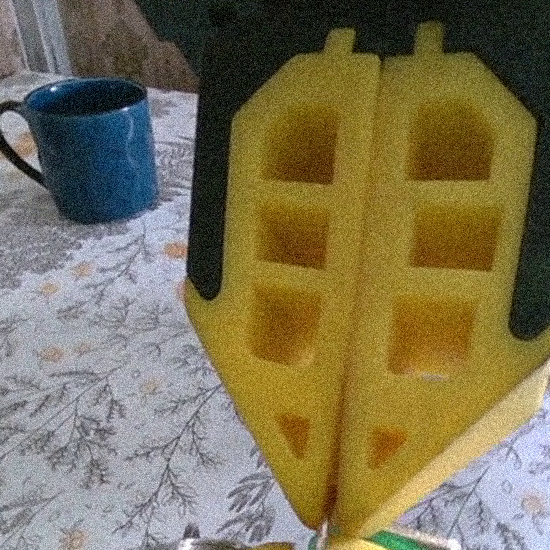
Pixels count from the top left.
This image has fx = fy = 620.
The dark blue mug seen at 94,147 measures 4.6 in across.
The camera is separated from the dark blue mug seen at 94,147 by 16.9 in.
